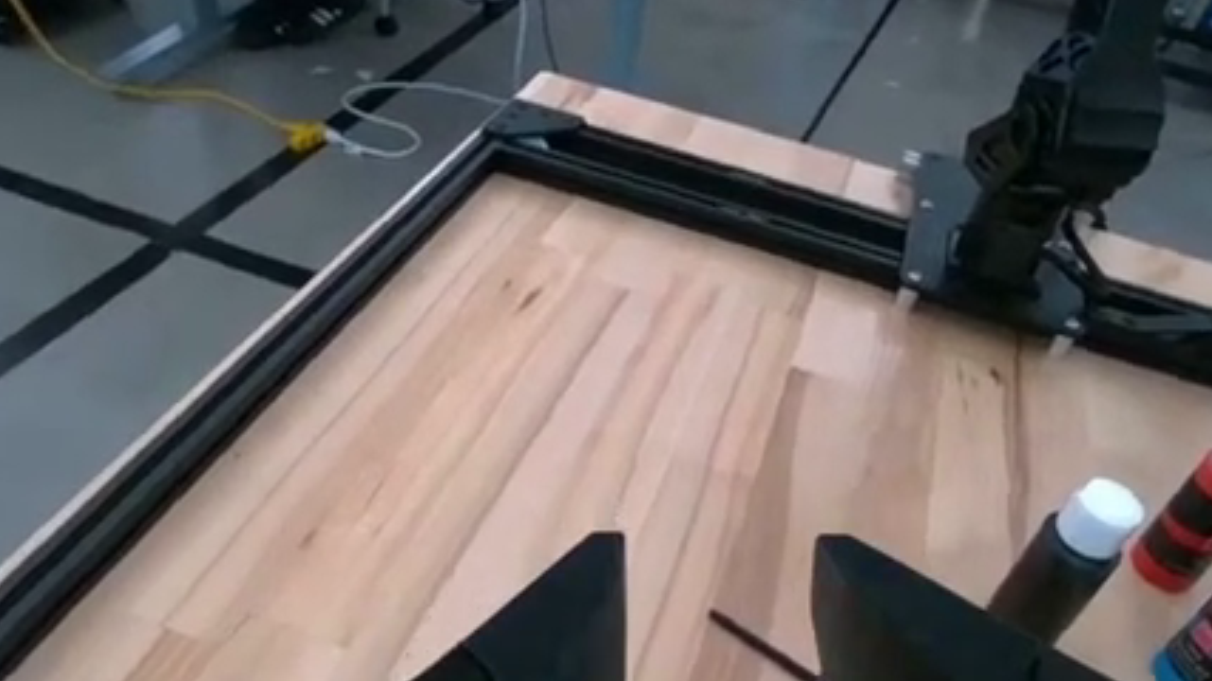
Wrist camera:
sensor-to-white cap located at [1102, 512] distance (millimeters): 368
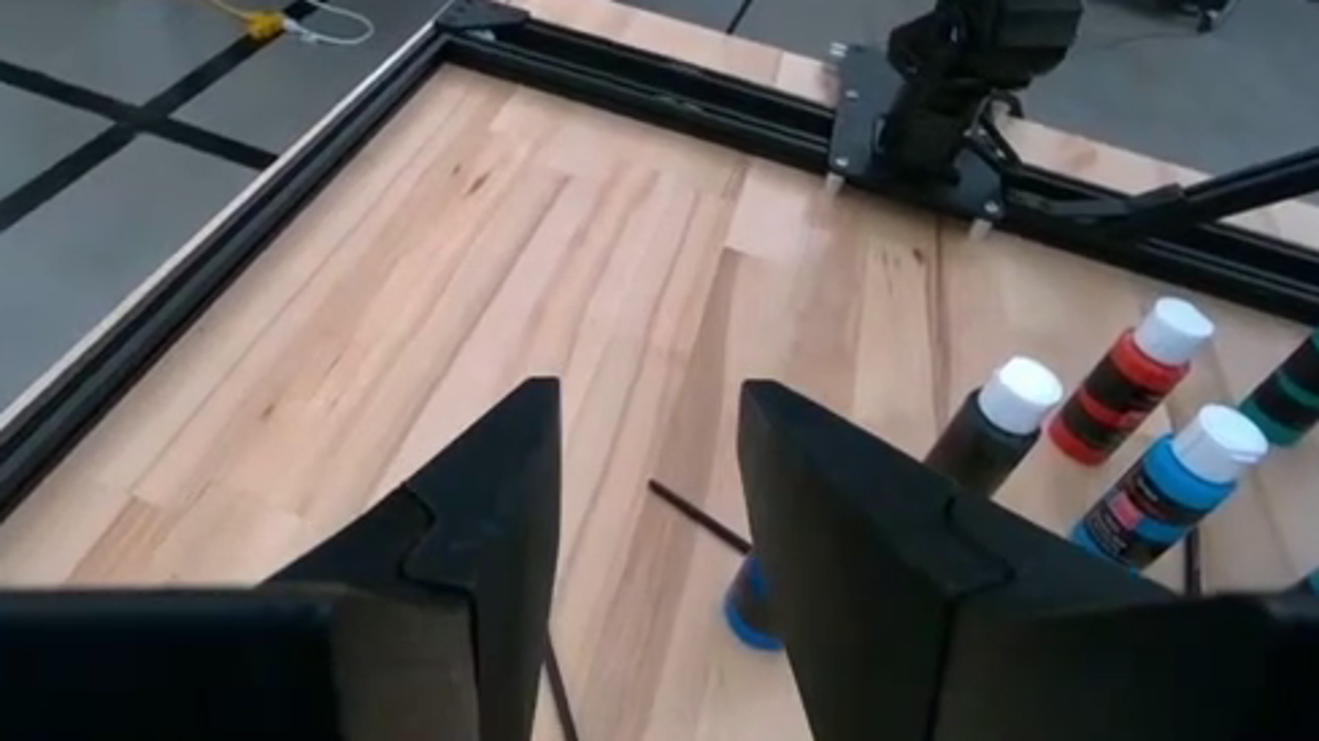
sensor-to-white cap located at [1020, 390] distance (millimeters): 369
